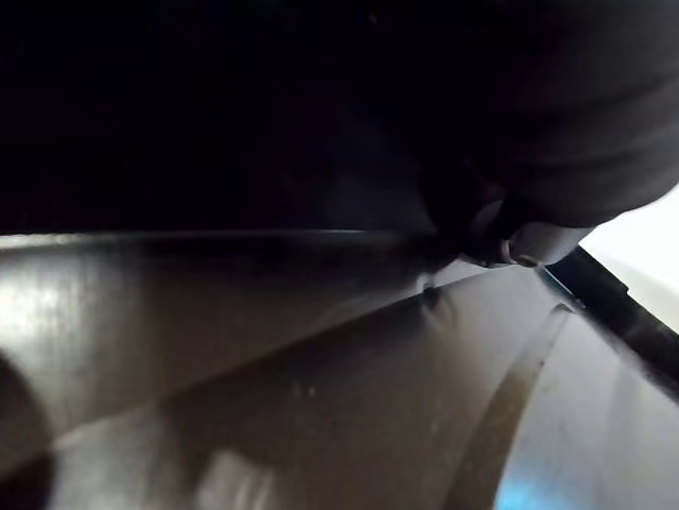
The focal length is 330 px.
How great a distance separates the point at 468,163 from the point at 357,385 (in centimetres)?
6.0

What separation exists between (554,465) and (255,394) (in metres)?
0.094

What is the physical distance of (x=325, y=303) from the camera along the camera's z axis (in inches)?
3.38

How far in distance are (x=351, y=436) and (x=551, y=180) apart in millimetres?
71

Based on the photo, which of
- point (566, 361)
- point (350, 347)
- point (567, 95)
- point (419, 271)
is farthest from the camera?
point (566, 361)

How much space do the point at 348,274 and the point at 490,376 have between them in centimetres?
5.9

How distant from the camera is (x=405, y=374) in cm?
8.8

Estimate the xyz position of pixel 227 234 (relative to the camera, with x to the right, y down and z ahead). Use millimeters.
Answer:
(-28, -9, 77)

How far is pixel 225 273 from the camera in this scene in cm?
7.4

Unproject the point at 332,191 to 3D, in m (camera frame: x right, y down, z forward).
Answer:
(-0.004, -0.023, 0.094)

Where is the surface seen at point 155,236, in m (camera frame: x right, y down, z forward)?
(-0.039, -0.008, 0.068)

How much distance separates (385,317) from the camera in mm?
97

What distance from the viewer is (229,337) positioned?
6.8cm

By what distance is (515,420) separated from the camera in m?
0.102

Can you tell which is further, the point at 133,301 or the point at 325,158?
the point at 325,158

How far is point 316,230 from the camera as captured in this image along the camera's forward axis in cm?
9.5

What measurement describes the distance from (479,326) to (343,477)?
78 millimetres

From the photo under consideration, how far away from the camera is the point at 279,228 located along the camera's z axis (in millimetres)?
87

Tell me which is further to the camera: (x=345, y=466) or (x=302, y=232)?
(x=302, y=232)

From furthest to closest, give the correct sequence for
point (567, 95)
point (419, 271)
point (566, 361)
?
point (566, 361)
point (419, 271)
point (567, 95)

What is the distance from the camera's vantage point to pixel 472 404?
97 mm

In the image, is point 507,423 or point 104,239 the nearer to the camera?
point 104,239

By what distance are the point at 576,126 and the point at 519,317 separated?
0.100m
